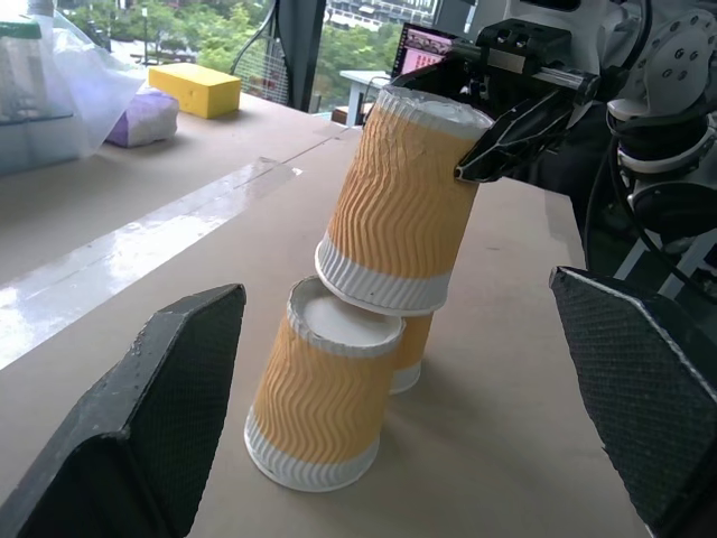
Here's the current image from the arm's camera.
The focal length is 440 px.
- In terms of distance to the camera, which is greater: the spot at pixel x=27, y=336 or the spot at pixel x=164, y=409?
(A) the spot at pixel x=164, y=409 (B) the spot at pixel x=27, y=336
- (B) the spot at pixel x=27, y=336
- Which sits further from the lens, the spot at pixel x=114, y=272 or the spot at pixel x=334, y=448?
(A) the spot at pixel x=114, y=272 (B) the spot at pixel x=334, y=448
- (A) the spot at pixel x=114, y=272
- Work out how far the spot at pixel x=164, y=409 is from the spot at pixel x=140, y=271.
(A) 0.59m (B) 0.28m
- (B) 0.28m
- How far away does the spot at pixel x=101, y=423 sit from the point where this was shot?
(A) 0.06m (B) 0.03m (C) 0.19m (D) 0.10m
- (A) 0.06m
